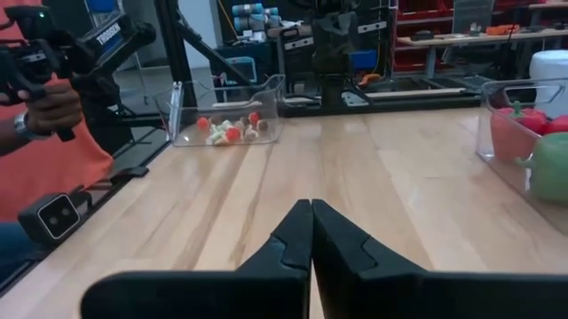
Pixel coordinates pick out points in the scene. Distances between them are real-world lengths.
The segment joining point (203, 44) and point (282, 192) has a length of 18.3 inches.
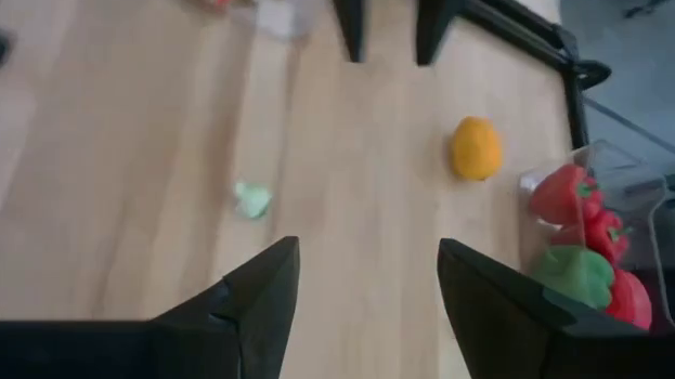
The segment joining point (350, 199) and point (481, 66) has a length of 12.8 inches.
